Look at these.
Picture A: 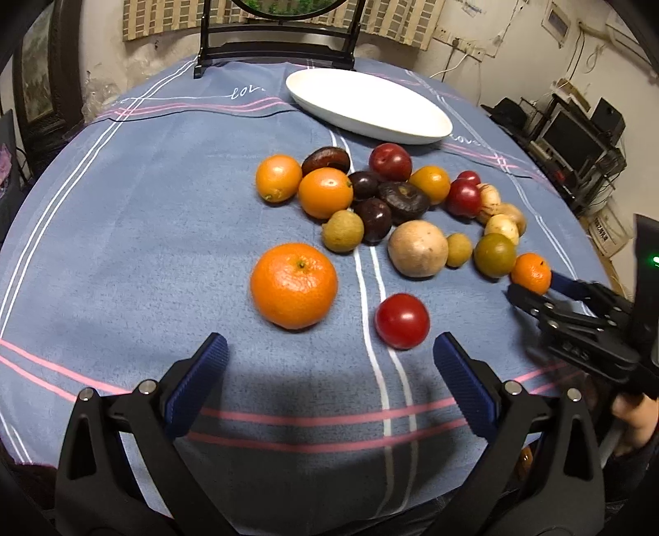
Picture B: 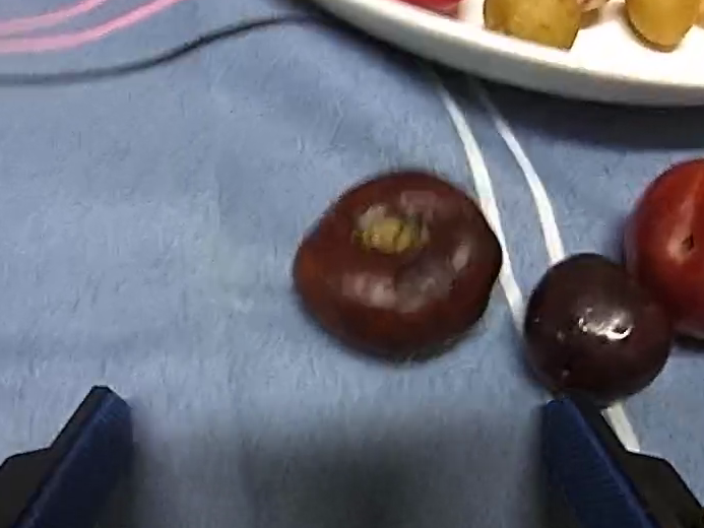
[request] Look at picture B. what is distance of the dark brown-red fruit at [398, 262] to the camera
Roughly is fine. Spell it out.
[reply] Twelve centimetres.
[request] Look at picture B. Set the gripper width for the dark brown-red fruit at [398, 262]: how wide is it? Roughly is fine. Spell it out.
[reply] Four centimetres.
